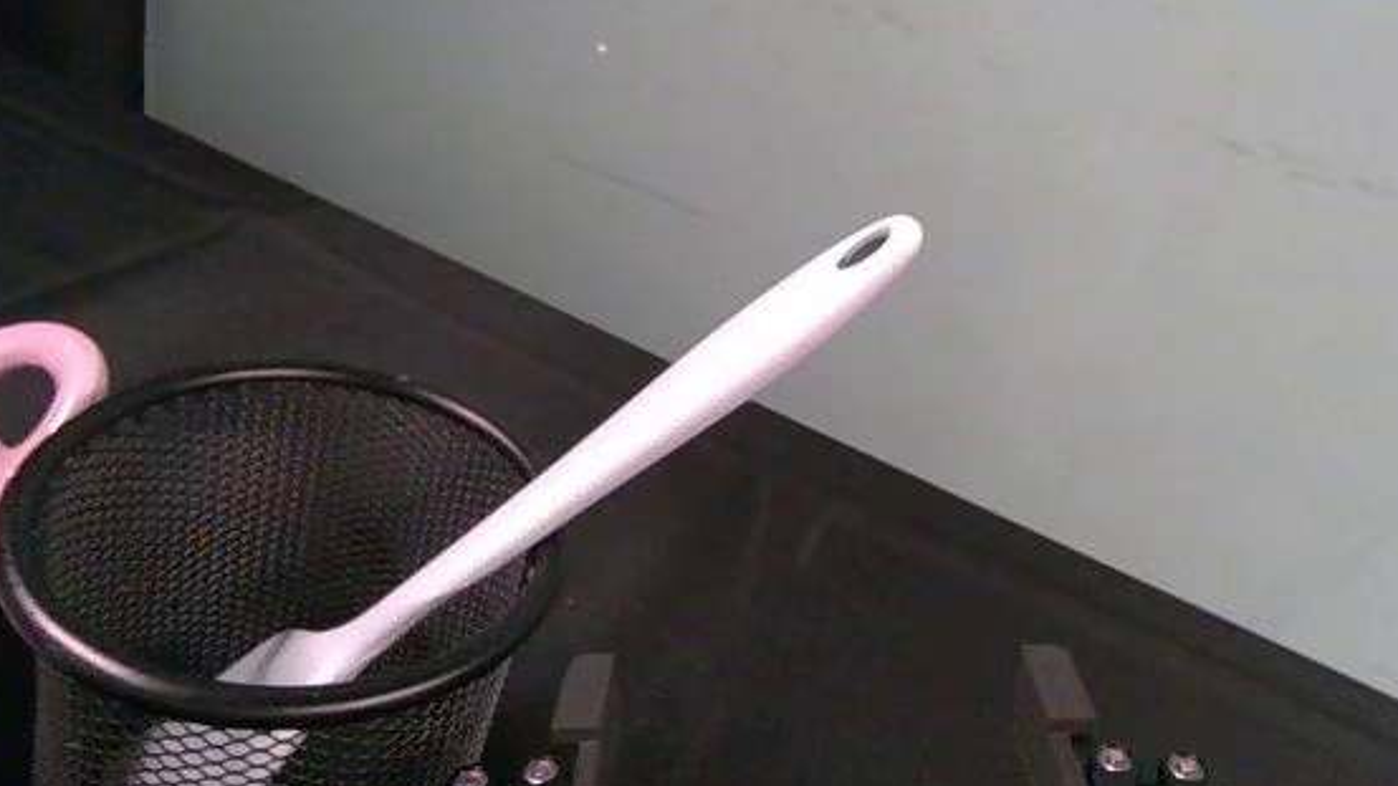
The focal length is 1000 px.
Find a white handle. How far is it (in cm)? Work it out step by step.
Pixel: (769, 337)
Edge pixels: (358, 644), (916, 225)
Apparent size = √((916 − 358)² + (644 − 225)²) = 698 px
Physical size ≈ 12.5 cm
Distance = focal length × physical size ÷ apparent size = 1000 × 12.5 ÷ 698 = 17.9 cm
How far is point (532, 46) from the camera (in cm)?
75.1
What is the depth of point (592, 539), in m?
0.34
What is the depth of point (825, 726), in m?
0.30
